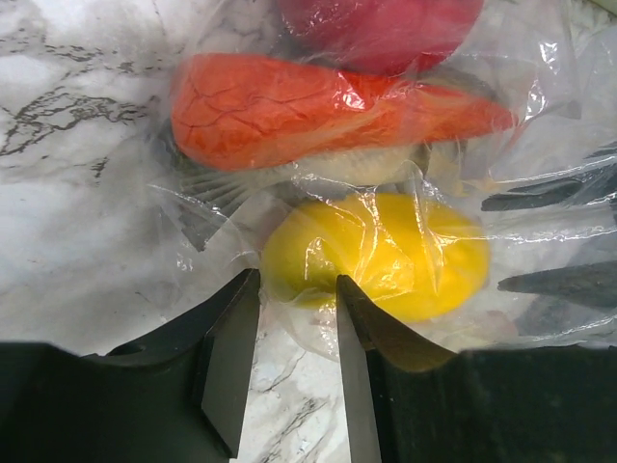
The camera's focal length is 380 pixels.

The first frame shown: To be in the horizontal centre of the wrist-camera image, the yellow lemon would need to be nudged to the left.
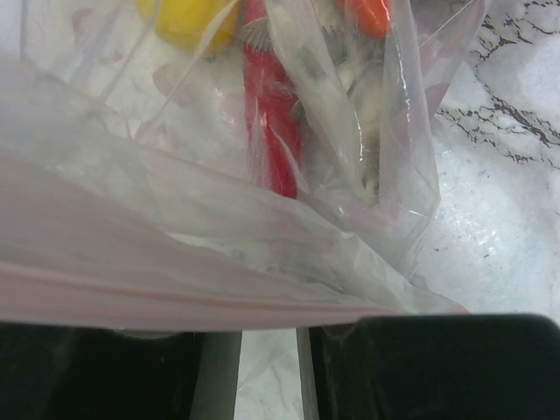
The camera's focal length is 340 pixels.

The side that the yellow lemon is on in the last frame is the left.
